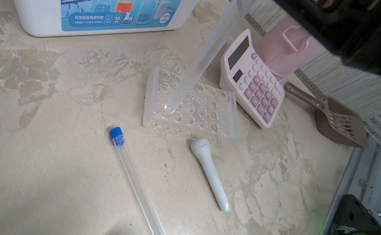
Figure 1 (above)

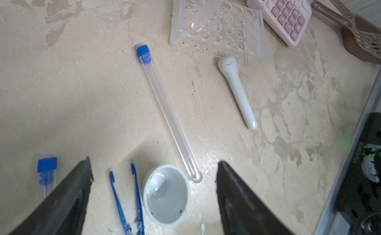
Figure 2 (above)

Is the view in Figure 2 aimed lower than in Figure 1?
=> yes
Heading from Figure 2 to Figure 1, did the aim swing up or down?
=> up
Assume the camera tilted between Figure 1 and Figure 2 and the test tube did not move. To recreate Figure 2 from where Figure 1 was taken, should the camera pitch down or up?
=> down
